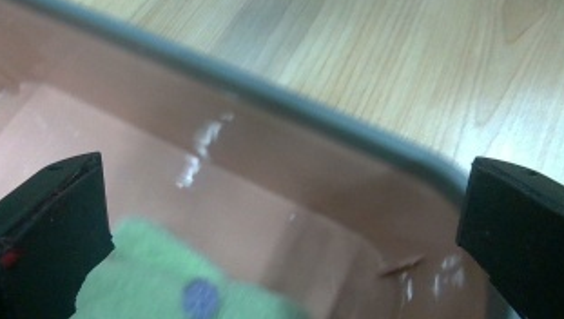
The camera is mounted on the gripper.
**Question:** Depth of the surface at 93,24 from the viewer (cm)? Tell me briefly.
**Answer:** I'd say 13.9 cm.

**Question:** What's the camera depth reading for the surface at 28,149 (cm)? Tell me briefly.
**Answer:** Maybe 21.0 cm.

**Question:** Please determine how far apart the surface at 223,185 and the surface at 93,24 are. In cm, please. Tell me briefly.
**Answer:** Roughly 9.8 cm in a straight line.

